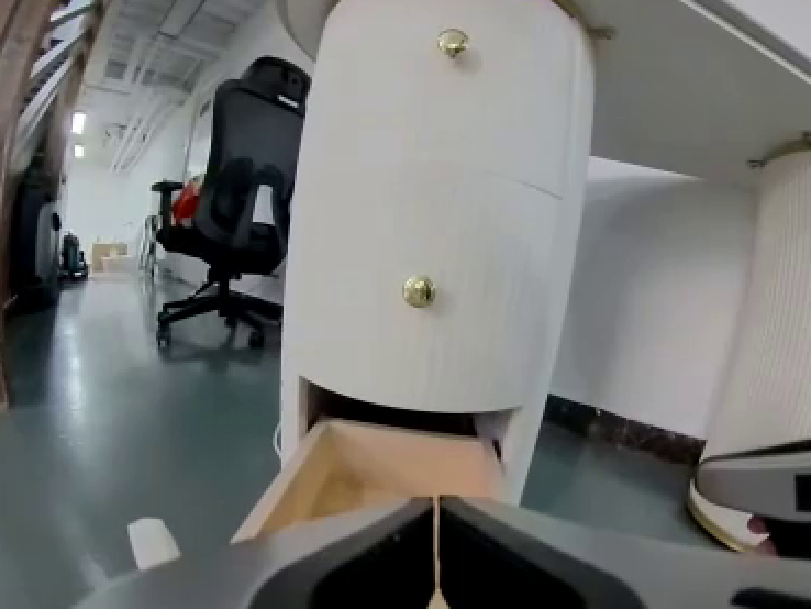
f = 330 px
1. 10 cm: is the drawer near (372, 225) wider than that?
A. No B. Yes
B
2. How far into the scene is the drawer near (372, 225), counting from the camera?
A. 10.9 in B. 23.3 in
A
